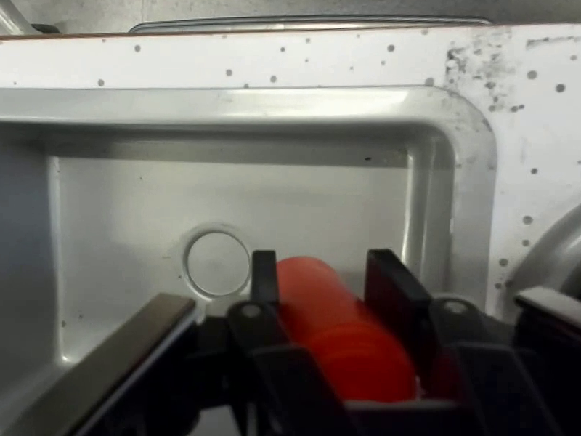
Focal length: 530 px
The depth gap between the red bottle near (x=339, y=329) and the farther sink near (x=184, y=100) is 9.4 cm.
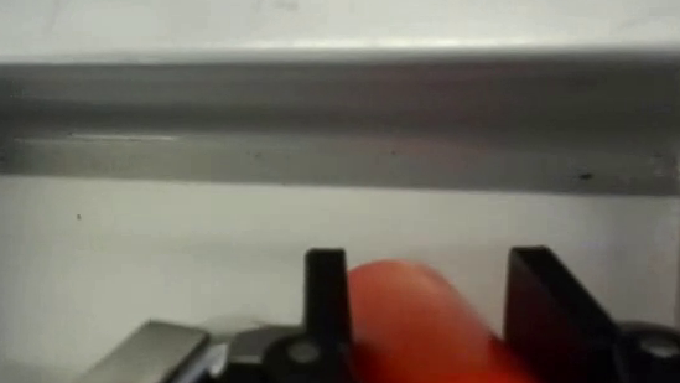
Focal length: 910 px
The depth gap between the sink near (x=191, y=26) and the farther spot at (x=71, y=369) is 7.7 cm.
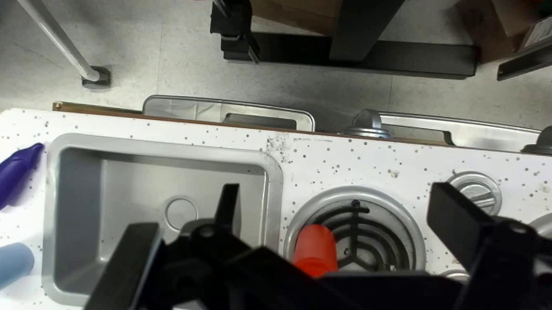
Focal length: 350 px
The depth gap between the bottle near (x=314, y=245) and the farther sink near (x=274, y=193) is 6.8 cm.
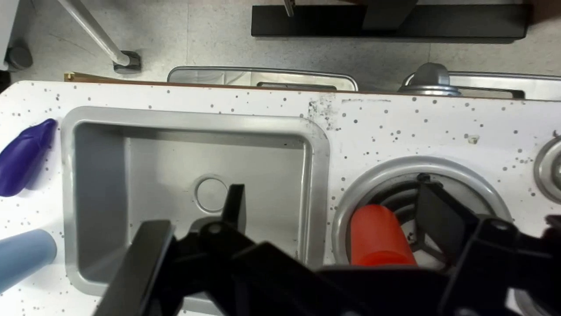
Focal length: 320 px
The depth gap between the spot at (x=432, y=130) and the farther spot at (x=227, y=150) is 9.9 cm.
